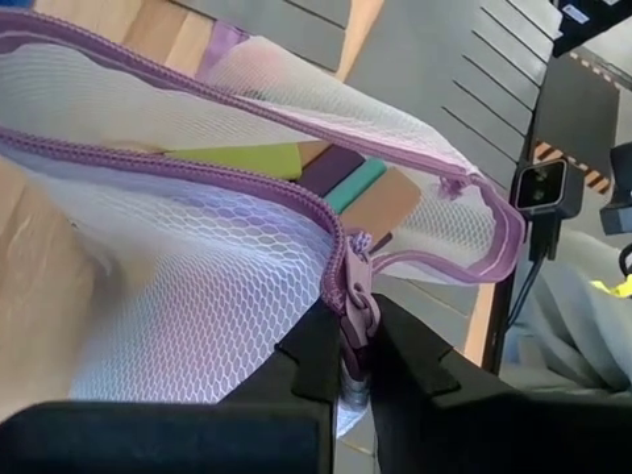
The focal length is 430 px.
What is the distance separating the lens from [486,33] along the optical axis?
0.433 meters

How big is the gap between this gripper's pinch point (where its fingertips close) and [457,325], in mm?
282

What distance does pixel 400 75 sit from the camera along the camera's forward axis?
379mm

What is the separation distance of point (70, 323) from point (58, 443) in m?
0.250

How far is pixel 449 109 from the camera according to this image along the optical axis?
39.6 cm

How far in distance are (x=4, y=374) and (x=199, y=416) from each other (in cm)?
26.5

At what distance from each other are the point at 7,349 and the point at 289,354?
0.785 ft

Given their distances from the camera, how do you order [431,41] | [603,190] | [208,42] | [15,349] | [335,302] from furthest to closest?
[603,190], [431,41], [208,42], [15,349], [335,302]

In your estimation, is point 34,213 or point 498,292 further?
point 498,292

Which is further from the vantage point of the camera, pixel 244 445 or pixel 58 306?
pixel 58 306

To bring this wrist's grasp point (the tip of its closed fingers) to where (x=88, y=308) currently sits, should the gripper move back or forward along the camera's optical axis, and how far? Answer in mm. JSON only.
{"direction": "forward", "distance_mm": 144}

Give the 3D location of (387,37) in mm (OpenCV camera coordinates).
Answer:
(63, -177, 380)

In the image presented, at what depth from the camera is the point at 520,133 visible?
16.97 inches

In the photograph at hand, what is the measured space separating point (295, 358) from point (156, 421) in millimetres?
37

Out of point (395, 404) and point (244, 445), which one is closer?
point (244, 445)

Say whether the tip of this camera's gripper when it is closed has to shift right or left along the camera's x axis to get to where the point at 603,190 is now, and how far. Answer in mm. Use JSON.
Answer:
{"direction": "right", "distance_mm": 1211}

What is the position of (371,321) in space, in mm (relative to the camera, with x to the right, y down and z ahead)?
(12, 18, 90)

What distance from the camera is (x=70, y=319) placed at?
0.249 m

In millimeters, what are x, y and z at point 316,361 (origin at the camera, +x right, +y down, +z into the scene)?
(0, 20, 69)

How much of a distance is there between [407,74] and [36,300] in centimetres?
33.6

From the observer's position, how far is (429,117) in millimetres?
385

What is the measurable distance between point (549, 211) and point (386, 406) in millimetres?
364

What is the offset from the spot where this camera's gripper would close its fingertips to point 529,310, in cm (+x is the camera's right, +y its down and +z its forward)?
(18.6, 4.6, 27.9)

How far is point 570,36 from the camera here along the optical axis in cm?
73.6

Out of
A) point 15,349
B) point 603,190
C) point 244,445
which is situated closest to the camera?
point 244,445

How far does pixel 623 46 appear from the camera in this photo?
2054 millimetres

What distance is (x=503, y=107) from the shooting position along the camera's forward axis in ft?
1.399
